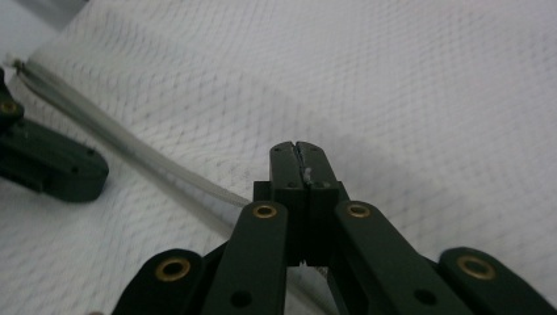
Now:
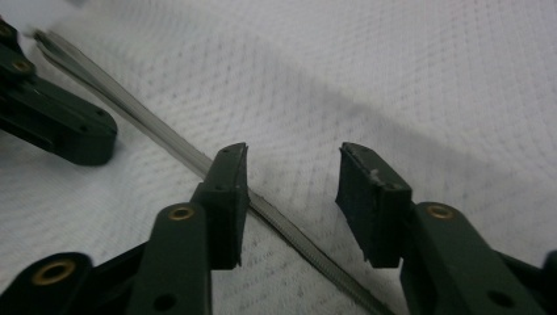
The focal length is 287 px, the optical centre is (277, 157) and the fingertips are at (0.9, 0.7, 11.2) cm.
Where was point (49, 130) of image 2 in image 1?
[39, 172]
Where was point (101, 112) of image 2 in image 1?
[92, 151]
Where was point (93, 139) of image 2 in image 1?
[84, 180]
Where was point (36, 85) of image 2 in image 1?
[24, 128]
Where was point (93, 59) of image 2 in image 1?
[77, 89]
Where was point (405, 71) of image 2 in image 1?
[390, 96]
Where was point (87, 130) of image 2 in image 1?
[78, 172]
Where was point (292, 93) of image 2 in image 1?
[278, 120]
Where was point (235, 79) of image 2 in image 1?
[221, 104]
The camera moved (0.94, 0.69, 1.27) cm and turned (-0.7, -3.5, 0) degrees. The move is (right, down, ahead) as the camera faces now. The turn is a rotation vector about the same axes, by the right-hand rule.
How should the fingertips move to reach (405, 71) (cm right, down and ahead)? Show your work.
In image 1: (390, 96)
Lens distortion: small
With the camera's turn undone = (390, 96) rotated by (0.7, 3.5, 0) degrees = (411, 91)
Shift in y = 91 - 71 = 20 px
Pixels from centre = 91 - 157 = -66 px
Depth = (focal length * move down - pixels from centre * move ahead) / shift = (287 * 0.69 - (-66) * 1.27) / 20 = (198.03 - (-83.82)) / 20 = 281.85 / 20 = 14.1 cm
Right of the camera = (x - centre x) * depth / focal length = (405 - 277) * 14.1 / 287 = 6.3 cm
Down from the camera = (y - centre y) * depth / focal length = (71 - 157) * 14.1 / 287 = -4.2 cm
From the fingertips = (right, down, depth) - fingertips = (6.3, -4.2, 14.1) - (0.9, 0.7, 11.2) = (5.4, -4.9, 2.9) cm
Between the fingers? no
